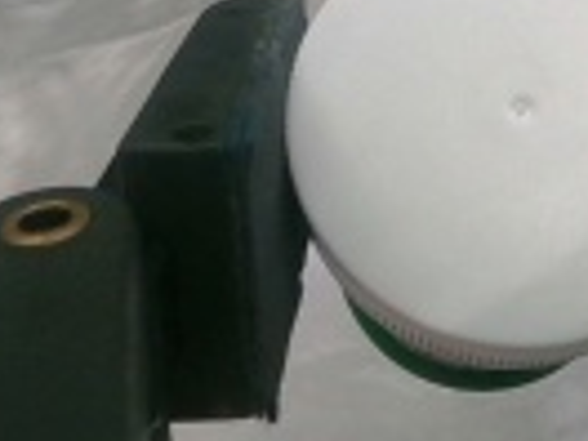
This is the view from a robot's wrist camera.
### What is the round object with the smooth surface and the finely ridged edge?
It appears to be a white lid on a green container.

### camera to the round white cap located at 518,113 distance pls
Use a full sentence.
The camera's distance to the round white cap located at 518,113 comes out to 3.6 in.

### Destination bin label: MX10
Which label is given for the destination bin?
MX10

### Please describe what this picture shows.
The picture shows dark gripper parts on the left beside a round white lid with a ridged rim and a green part beneath it, against a pale grey background.

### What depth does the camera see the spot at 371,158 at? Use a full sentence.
The spot at 371,158 lies at roughly 3.7 in from the camera.

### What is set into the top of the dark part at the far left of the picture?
A brass-coloured ring

